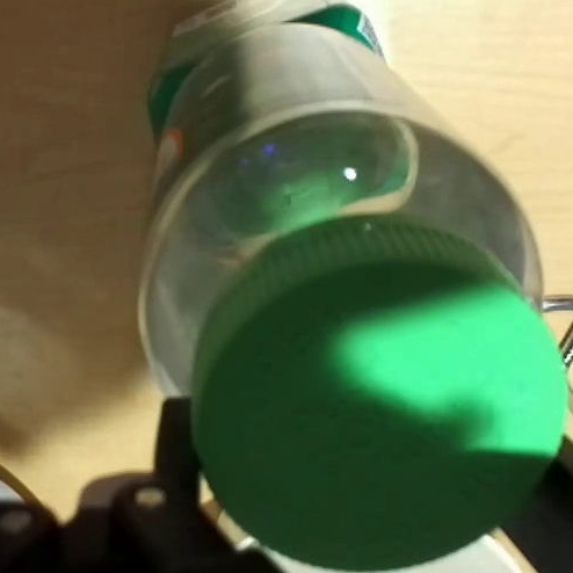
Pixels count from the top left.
Let me know whether the green cap exceeds 40 mm in width. Return a boolean.
True
